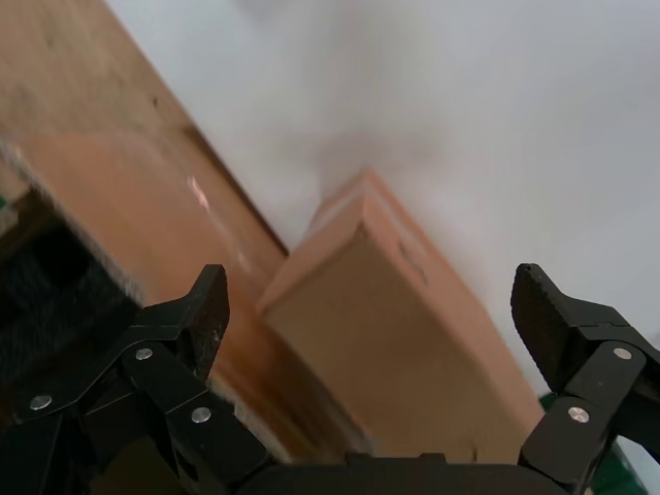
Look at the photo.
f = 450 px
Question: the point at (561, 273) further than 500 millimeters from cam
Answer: no

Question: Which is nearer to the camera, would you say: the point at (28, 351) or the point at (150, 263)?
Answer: the point at (150, 263)

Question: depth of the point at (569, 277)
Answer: 372 millimeters

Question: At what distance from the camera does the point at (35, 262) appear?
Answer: 355 millimeters

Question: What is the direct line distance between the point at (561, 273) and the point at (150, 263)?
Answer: 320 millimeters

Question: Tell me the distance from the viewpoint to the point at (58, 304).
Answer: 351 millimeters

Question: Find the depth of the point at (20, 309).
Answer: 359 millimeters

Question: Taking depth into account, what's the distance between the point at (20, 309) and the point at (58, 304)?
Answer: 37 millimeters

